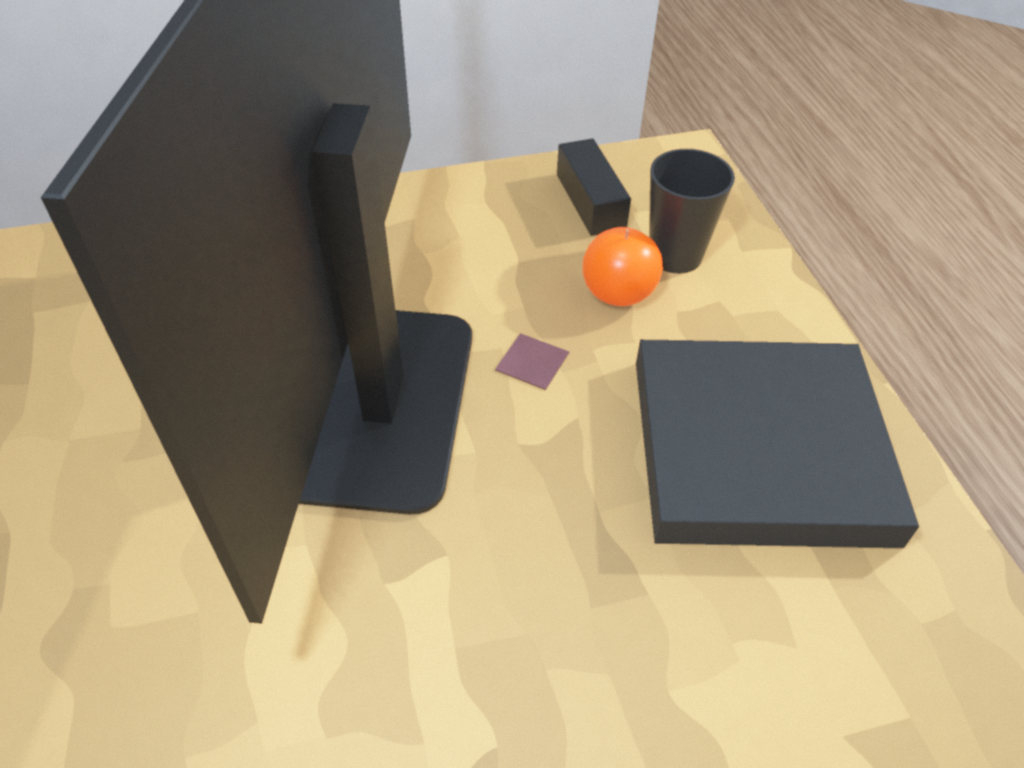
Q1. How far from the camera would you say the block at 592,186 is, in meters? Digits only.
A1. 0.905

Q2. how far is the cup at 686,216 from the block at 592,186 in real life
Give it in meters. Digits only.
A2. 0.128

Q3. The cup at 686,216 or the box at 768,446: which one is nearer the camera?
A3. box

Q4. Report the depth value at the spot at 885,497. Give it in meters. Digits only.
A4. 0.671

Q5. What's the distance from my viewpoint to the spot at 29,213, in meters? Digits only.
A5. 1.153

